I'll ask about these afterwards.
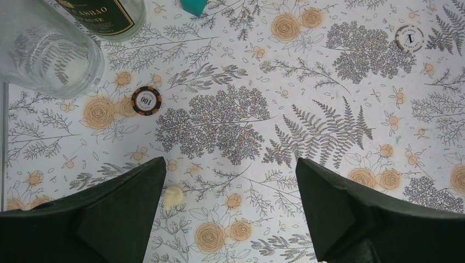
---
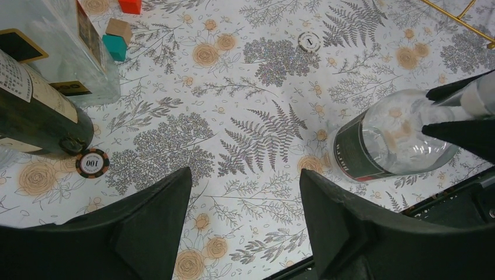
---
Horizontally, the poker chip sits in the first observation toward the left.
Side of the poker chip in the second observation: left.
